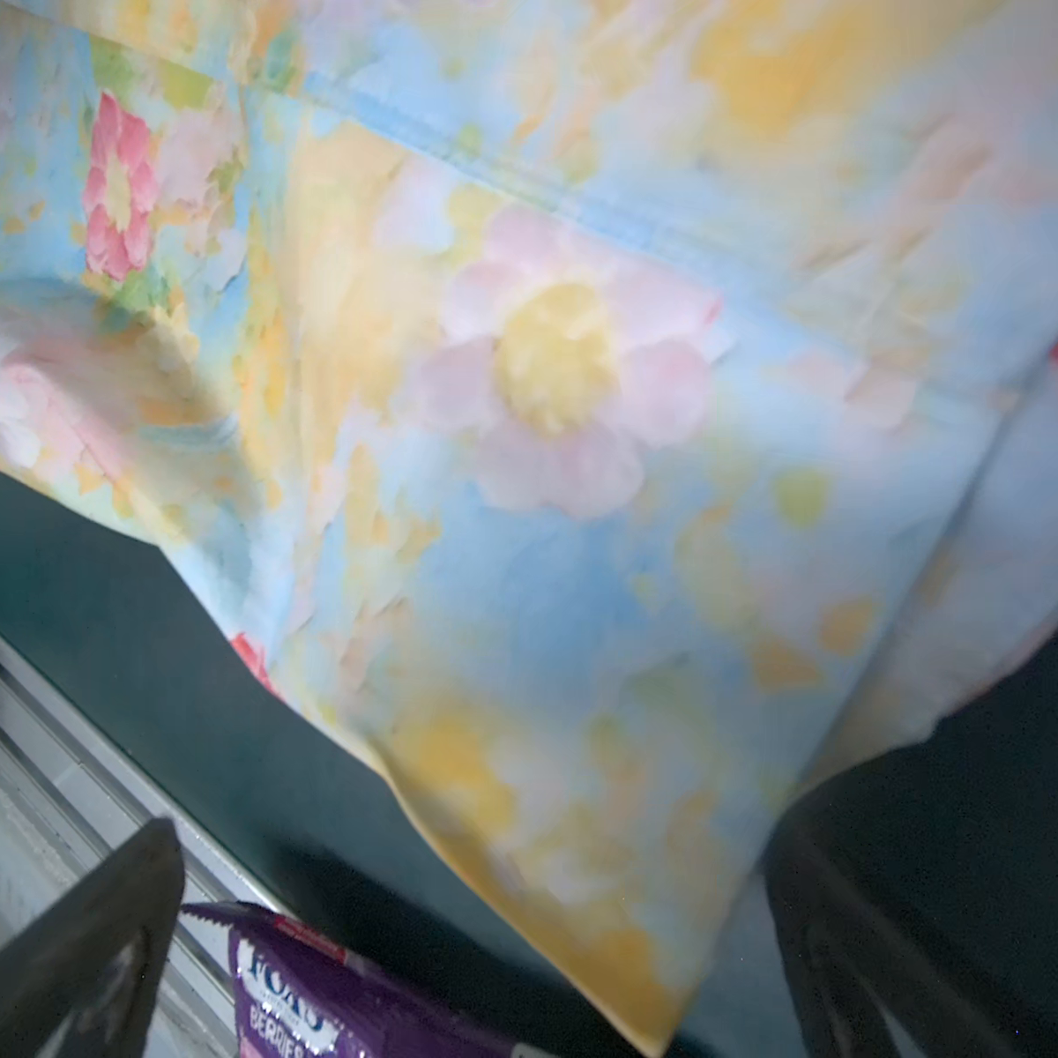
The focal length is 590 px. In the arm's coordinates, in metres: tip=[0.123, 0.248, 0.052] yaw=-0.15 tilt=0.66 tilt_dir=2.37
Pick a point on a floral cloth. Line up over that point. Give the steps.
Floral cloth: pixel (533, 328)
Spot straight below the gripper: (502, 812)
Gap right in the picture: about 0.004 m
Gap up in the picture: about 0.079 m
Picture right, in the arm's axes = (cos(yaw), sin(yaw)) = (cos(-0.15), sin(-0.15)) = (0.989, -0.149)
Picture up, in the arm's axes = (-sin(yaw), cos(yaw)) = (0.149, 0.989)
Move = gap right * picture right + gap up * picture up = 0.004 * (0.989, -0.149) + 0.079 * (0.149, 0.989) = (0.016, 0.078) m
Target = tip + move = (0.123, 0.248) + (0.016, 0.078) = (0.139, 0.326) m
Distance to move = sqrt(0.016^2 + 0.078^2) = 0.080 m
Lined up already (within 0.02 m)? 0.080 >= 0.02, so no
